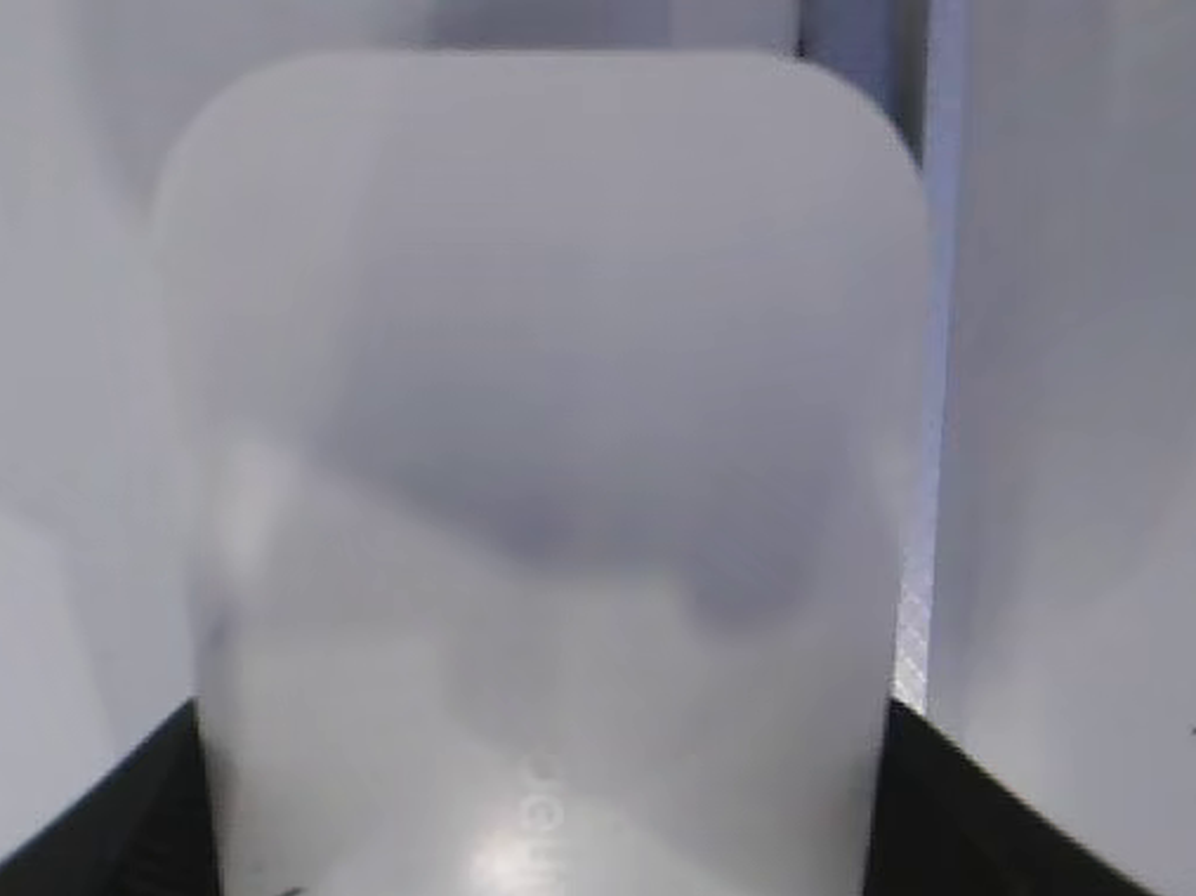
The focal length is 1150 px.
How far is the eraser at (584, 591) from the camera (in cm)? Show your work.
Real size ≈ 5.9 cm
Opposite edges: (199, 591), (897, 591)
Apparent size = 897 - 199 = 698 px
Depth = focal length · real size / apparent size = 1150 · 5.9 / 698 = 9.7 cm
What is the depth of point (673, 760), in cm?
10.2
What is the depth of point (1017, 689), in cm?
17.1
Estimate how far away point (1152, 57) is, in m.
0.14
